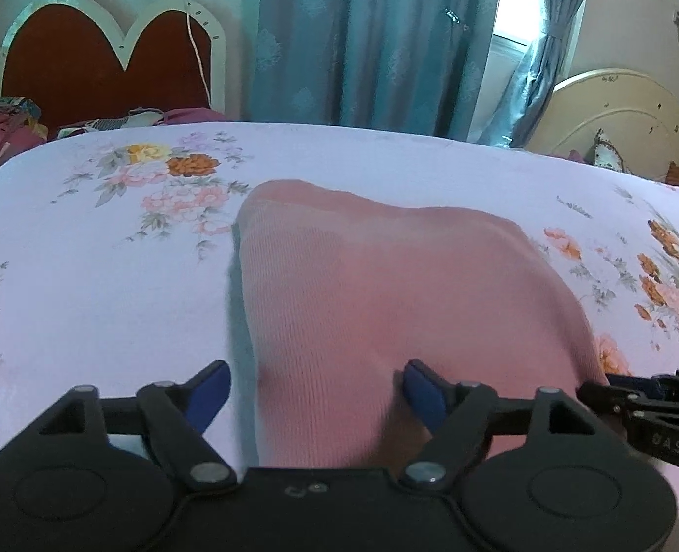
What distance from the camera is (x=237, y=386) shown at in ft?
0.625

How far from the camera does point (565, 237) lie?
1.264 ft

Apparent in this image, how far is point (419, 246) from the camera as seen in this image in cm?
24.1

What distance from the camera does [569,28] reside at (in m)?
1.132

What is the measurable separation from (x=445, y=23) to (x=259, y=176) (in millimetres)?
1143

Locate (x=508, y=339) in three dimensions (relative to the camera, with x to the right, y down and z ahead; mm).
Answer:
(99, 36, 195)

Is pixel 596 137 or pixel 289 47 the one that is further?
pixel 596 137

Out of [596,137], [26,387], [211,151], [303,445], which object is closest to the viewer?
[303,445]

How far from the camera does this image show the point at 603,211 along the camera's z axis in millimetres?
471

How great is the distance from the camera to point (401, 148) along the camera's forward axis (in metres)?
0.499

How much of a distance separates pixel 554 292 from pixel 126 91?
4.795ft

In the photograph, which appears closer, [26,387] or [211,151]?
[26,387]

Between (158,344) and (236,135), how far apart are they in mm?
351

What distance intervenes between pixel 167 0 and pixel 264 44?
1.372 feet

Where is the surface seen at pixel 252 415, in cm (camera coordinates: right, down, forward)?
(-4.5, 7.4, 17.9)

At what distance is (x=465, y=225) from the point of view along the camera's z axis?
0.273 meters

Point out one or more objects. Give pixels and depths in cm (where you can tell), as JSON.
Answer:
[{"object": "floral bedsheet", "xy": [82, 292], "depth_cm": 21.3}, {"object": "cream headboard", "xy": [622, 110]}, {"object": "red heart-shaped headboard", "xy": [97, 61], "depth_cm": 97.1}, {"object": "pink knitted garment", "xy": [377, 292], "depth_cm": 19.6}]

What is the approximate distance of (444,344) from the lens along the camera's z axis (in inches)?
7.29
